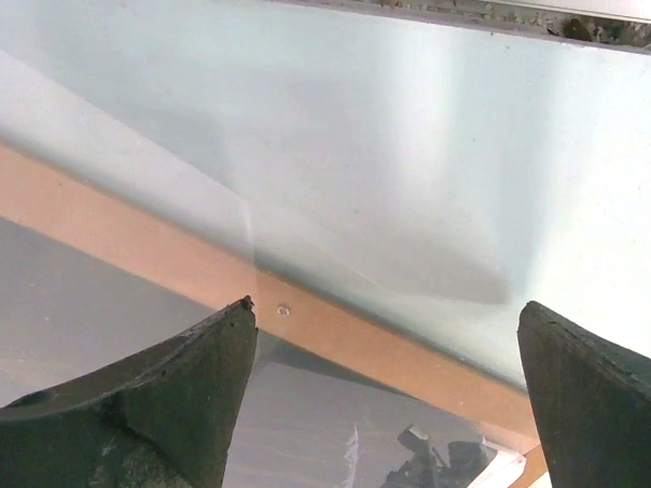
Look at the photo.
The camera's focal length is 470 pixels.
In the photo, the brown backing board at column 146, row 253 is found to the left of the gripper.
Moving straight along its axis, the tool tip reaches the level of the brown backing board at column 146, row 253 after 1.1 inches.
